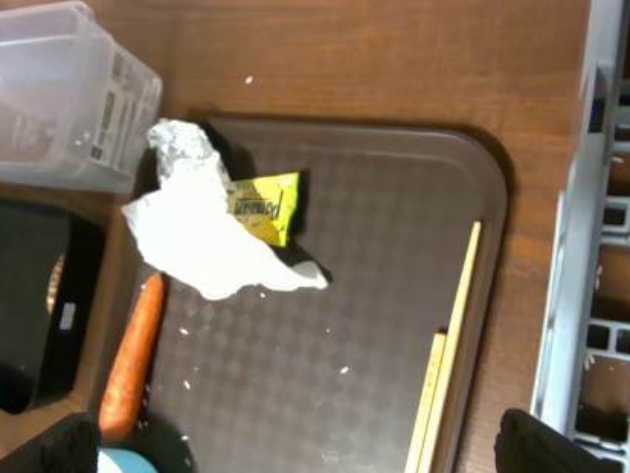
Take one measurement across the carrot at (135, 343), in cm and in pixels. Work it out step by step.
Real size: about 13.1 cm
Opposite edges: (113, 436), (153, 275)
Size in the image = sqrt((153 - 113)^2 + (436 - 275)^2) = 166 px
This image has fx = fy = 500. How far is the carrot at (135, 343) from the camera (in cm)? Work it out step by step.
Depth = focal length * real size / size in the image = 500 * 13.1 / 166 = 39.5 cm
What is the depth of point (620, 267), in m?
0.271
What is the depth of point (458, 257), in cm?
31.0
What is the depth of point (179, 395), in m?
0.392
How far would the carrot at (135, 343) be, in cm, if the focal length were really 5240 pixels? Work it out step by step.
Depth = focal length * real size / size in the image = 5240 * 13.1 / 166 = 413.5 cm
